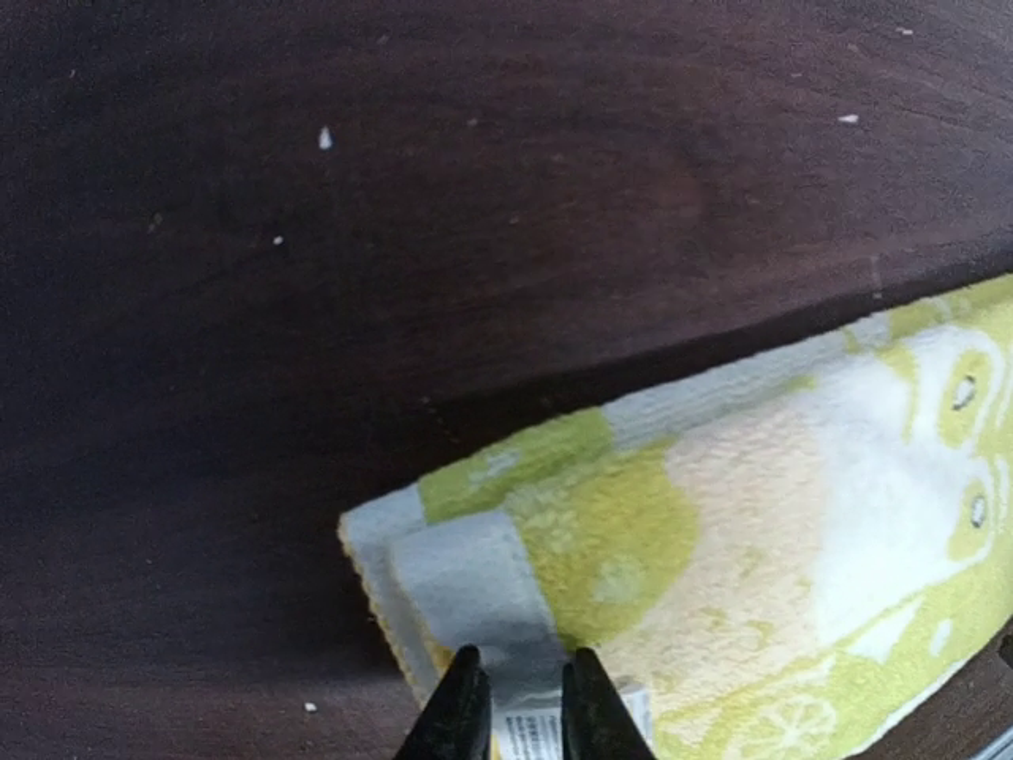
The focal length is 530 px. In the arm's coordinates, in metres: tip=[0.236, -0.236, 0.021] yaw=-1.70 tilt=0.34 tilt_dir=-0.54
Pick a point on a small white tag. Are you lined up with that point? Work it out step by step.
Small white tag: at (529, 732)
Going straight down, the gripper lands at: (525, 671)
Error right in the picture ≈ 0.001 m
Error up in the picture ≈ -0.014 m
Picture right, in the arm's axes = (cos(yaw), sin(yaw)) = (cos(-1.70), sin(-1.70)) = (-0.129, -0.992)
Picture up, in the arm's axes = (-sin(yaw), cos(yaw)) = (0.992, -0.129)
Move = error right × picture right + error up × picture up = 0.001 × (-0.129, -0.992) + (-0.014) × (0.992, -0.129) = (-0.014, 0.001) m
Target = tip + move = (0.236, -0.236) + (-0.014, 0.001) = (0.222, -0.235) m
Length of the move = √((-0.014)² + 0.001²) = 0.014 m
Lined up (within 0.02 m)? 0.014 < 0.02, so yes
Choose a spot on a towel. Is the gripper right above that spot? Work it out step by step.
Towel: at (771, 534)
Going straight down, the gripper lands at: (525, 671)
Error right in the picture ≈ 0.048 m
Error up in the picture ≈ 0.025 m
Picture right, in the arm's axes = (cos(yaw), sin(yaw)) = (cos(-1.70), sin(-1.70)) = (-0.129, -0.992)
Picture up, in the arm's axes = (-sin(yaw), cos(yaw)) = (0.992, -0.129)
Move = error right × picture right + error up × picture up = 0.048 × (-0.129, -0.992) + 0.025 × (0.992, -0.129) = (0.019, -0.051) m
Target = tip + move = (0.236, -0.236) + (0.019, -0.051) = (0.255, -0.287) m
Length of the move = √(0.019² + (-0.051)²) = 0.054 m
Lined up (within 0.02 m)? 0.054 ≥ 0.02, so no
